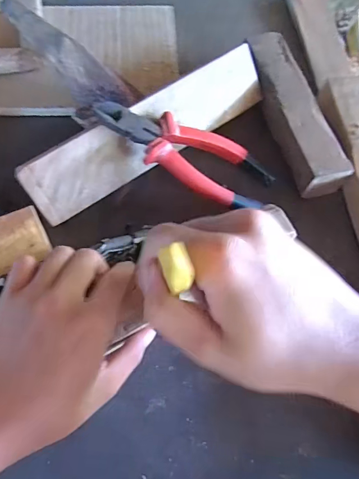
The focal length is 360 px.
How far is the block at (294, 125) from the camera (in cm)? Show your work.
Edge pixels: (254, 36), (332, 192)
Physical size across the view ≈ 18.6 cm
Size in the image = √((332 − 254)² + (192 − 36)²) = 174 px
Depth = focal length × physical size ÷ size in the image = 360 × 18.6 ÷ 174 = 38.5 cm
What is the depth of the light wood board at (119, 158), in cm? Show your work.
Edge pixels: (31, 200), (256, 74)
Physical size across the view ≈ 24.8 cm
Size in the image = √((256 − 31)² + (200 − 74)²) = 258 px
Depth = focal length × physical size ÷ size in the image = 360 × 24.8 ÷ 258 = 34.6 cm
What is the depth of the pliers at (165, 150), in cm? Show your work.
Edge pixels: (98, 122), (263, 205)
Physical size across the view ≈ 17.2 cm
Size in the image = √((263 − 98)² + (205 − 122)²) = 185 px
Depth = focal length × physical size ÷ size in the image = 360 × 17.2 ÷ 185 = 33.5 cm
